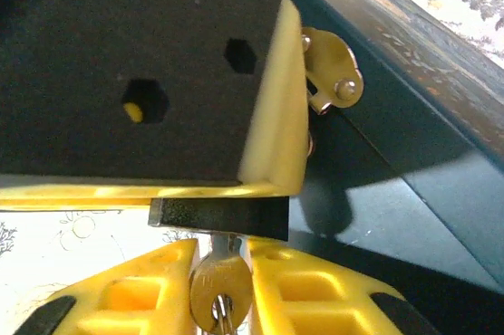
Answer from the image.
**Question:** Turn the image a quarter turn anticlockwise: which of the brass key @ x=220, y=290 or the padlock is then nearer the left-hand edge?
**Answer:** The padlock.

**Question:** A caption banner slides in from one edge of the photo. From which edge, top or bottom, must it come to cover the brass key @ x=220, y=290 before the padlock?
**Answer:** Bottom.

